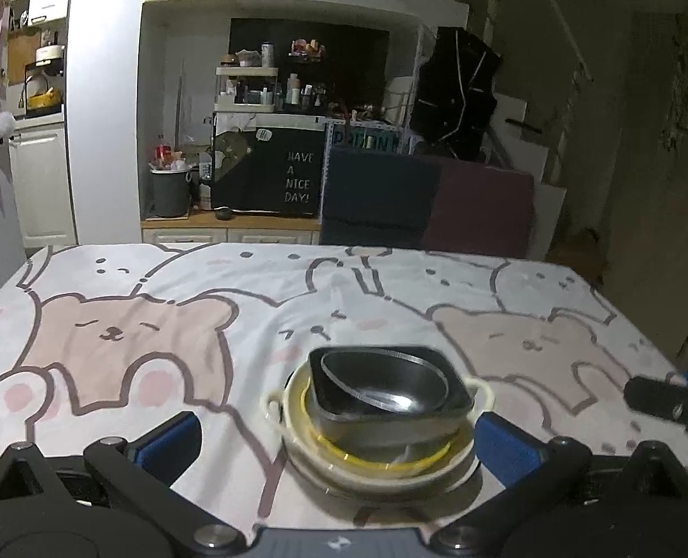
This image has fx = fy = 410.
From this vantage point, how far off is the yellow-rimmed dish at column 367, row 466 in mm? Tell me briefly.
Depth: 307 mm.
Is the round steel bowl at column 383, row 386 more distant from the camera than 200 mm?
Yep
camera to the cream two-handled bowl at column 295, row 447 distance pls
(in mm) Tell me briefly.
Somewhere near 318 mm.
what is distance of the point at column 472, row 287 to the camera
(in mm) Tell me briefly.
Looks like 745 mm.
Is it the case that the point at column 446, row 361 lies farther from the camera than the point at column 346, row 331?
Nope
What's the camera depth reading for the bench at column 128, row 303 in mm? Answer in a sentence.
It's about 562 mm away.
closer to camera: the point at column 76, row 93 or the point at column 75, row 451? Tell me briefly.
Looks like the point at column 75, row 451.
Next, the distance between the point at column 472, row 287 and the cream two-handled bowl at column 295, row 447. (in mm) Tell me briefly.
525 mm or so.
